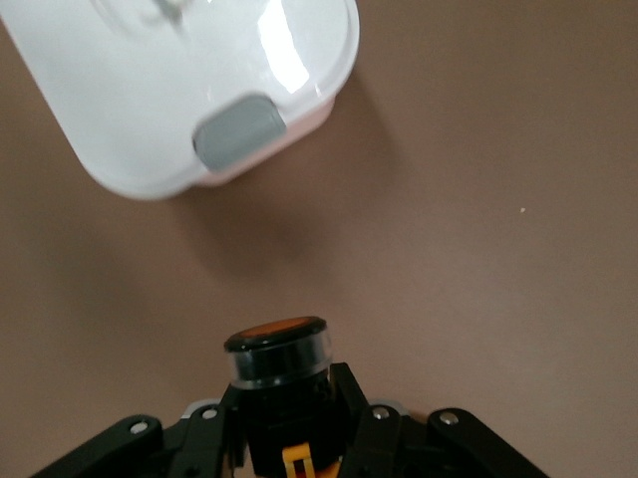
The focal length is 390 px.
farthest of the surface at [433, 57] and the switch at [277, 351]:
surface at [433, 57]
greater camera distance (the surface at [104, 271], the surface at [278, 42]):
surface at [104, 271]
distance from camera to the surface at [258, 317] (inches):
17.0
